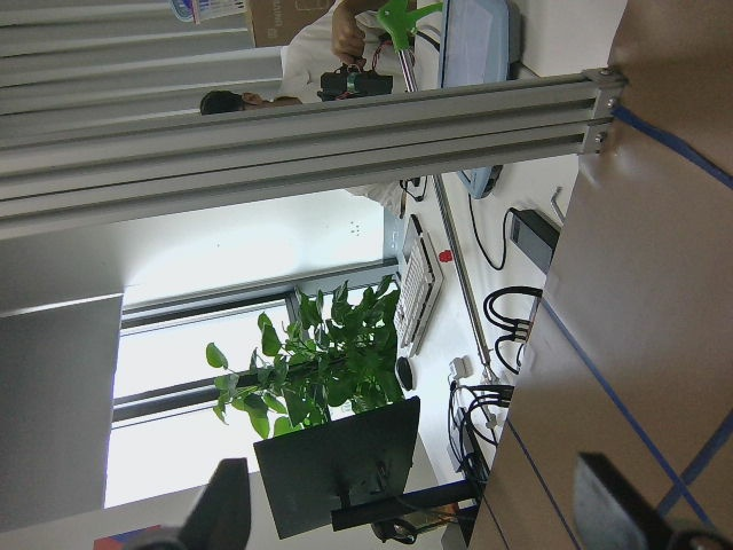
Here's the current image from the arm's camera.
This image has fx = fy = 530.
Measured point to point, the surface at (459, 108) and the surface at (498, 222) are 477 mm apart.
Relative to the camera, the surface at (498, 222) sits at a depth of 855 mm.
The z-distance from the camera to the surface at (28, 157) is 341 mm.
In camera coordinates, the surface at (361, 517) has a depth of 1103 mm.
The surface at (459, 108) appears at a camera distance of 401 mm.
